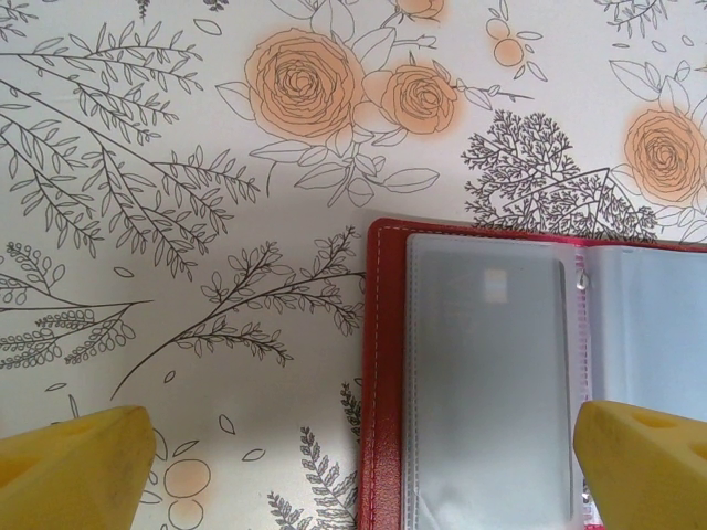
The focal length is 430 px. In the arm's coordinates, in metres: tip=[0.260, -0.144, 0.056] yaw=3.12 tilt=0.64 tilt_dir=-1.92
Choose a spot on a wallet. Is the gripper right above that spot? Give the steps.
Wallet: at (497, 330)
Going straight down, the gripper lands at: (332, 394)
Offset right in the image ≈ 0.055 m
Offset up in the image ≈ 0.019 m
Image right, in the arm's axes = (cos(yaw), sin(yaw)) = (cos(3.12), sin(3.12)) = (-1.000, 0.022)
Image up, in the arm's axes = (-sin(yaw), cos(yaw)) = (-0.022, -1.000)
Move = offset right · image right + offset up · image up = 0.055 · (-1.000, 0.022) + 0.019 · (-0.022, -1.000) = (-0.055, -0.018) m
Target = tip + move = (0.260, -0.144) + (-0.055, -0.018) = (0.205, -0.162) m
Distance to move = √((-0.055)² + (-0.018)²) = 0.058 m
Lined up (within 0.02 m)? 0.058 ≥ 0.02, so no
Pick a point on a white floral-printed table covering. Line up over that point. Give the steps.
White floral-printed table covering: at (200, 149)
Going straight down, the gripper lands at: (332, 394)
Offset right in the image ≈ -0.043 m
Offset up in the image ≈ 0.077 m
Image right, in the arm's axes = (cos(yaw), sin(yaw)) = (cos(3.12), sin(3.12)) = (-1.000, 0.022)
Image up, in the arm's axes = (-sin(yaw), cos(yaw)) = (-0.022, -1.000)
Move = offset right · image right + offset up · image up = -0.043 · (-1.000, 0.022) + 0.077 · (-0.022, -1.000) = (0.041, -0.078) m
Target = tip + move = (0.260, -0.144) + (0.041, -0.078) = (0.301, -0.222) m
Distance to move = √(0.041² + (-0.078)²) = 0.088 m
Lined up already (within 0.02 m)? 0.088 ≥ 0.02, so no
